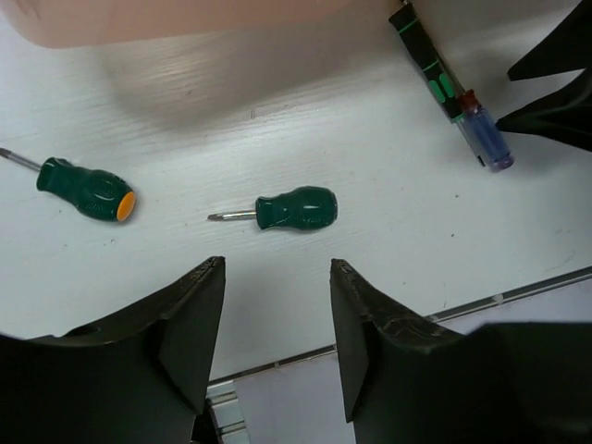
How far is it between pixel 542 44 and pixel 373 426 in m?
0.307

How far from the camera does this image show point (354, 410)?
9.5cm

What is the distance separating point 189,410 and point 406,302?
25.8 cm

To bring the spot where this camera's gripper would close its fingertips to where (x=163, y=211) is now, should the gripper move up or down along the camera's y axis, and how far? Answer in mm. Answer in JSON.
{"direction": "up", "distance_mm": 28}

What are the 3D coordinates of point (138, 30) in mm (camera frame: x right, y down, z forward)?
(-107, -138, 255)

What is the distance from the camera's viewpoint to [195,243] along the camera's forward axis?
0.933 ft

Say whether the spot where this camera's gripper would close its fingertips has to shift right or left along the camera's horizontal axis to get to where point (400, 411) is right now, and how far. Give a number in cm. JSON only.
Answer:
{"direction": "right", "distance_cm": 2.4}

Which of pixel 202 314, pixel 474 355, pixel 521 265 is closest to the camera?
pixel 474 355

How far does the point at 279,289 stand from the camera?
0.301m

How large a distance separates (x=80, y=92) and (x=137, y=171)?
0.066 metres

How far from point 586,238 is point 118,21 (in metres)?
0.444

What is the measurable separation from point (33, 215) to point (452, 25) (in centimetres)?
35.6

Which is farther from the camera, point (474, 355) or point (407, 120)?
point (407, 120)

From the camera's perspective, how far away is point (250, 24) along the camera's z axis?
0.876 ft

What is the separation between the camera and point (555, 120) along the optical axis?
252 mm

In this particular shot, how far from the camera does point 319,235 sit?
30.0 cm

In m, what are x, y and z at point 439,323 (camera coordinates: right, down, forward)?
(0.138, 0.089, 0.330)

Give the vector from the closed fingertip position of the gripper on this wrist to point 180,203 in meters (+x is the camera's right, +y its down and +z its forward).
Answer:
(-0.077, -0.033, 0.129)

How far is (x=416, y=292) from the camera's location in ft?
1.059

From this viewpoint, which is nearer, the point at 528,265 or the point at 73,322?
the point at 73,322

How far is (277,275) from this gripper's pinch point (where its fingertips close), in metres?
0.152

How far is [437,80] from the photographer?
0.289m

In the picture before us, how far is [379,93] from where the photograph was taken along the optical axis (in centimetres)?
29.1

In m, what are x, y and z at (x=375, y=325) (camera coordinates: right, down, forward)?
(0.019, 0.022, 0.080)

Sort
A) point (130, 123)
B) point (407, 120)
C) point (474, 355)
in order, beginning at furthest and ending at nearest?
point (407, 120), point (130, 123), point (474, 355)

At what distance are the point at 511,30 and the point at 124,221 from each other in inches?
13.80
